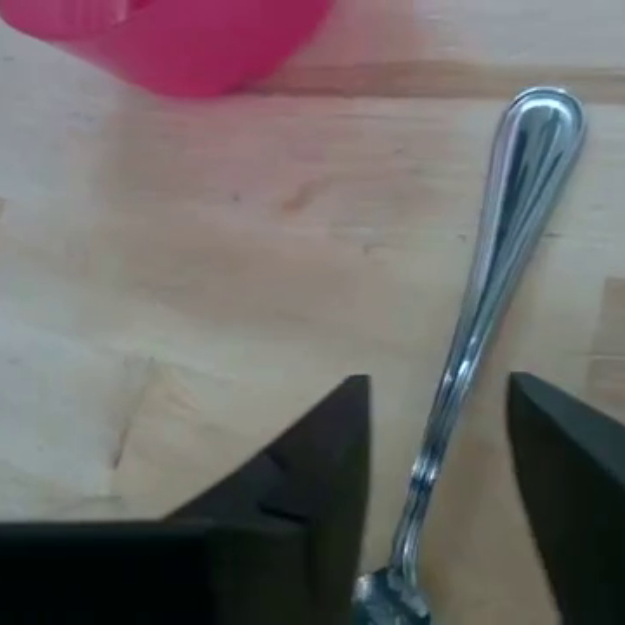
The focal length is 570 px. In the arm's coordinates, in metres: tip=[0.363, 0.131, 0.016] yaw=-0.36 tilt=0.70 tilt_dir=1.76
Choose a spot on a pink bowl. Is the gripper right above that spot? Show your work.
Pink bowl: at (188, 49)
Spot straight below the gripper: (485, 410)
Error right in the image ≈ -0.075 m
Error up in the image ≈ 0.100 m
Image right, in the arm's axes = (cos(yaw), sin(yaw)) = (cos(-0.36), sin(-0.36)) = (0.936, -0.352)
Image up, in the arm's axes = (-sin(yaw), cos(yaw)) = (0.352, 0.936)
Move = error right · image right + error up · image up = -0.075 · (0.936, -0.352) + 0.100 · (0.352, 0.936) = (-0.035, 0.120) m
Target = tip + move = (0.363, 0.131) + (-0.035, 0.120) = (0.328, 0.251) m
Length of the move = √((-0.035)² + 0.120²) = 0.125 m
Lined up (within 0.02 m)? 0.125 ≥ 0.02, so no
